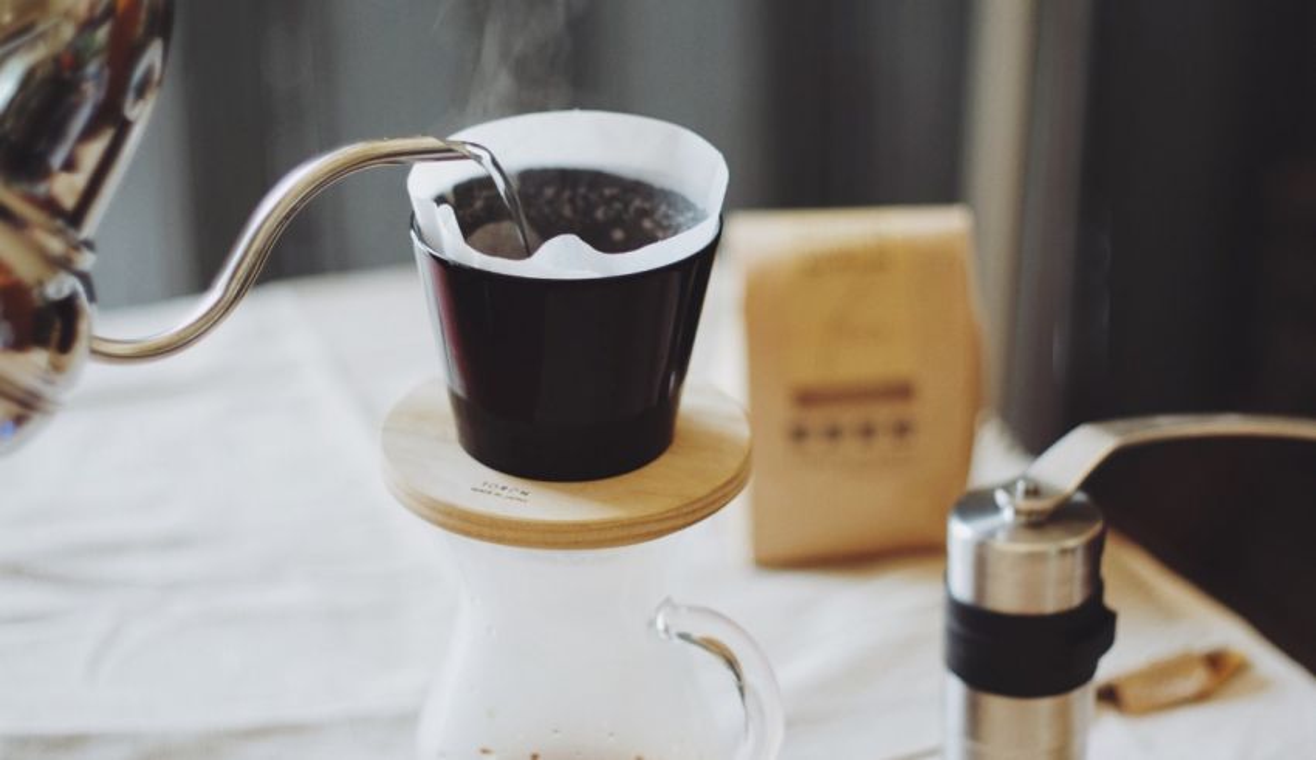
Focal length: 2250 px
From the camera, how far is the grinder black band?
0.73 m
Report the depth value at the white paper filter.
0.74 m
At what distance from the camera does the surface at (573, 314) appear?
0.67 m
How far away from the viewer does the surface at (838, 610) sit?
0.94 m
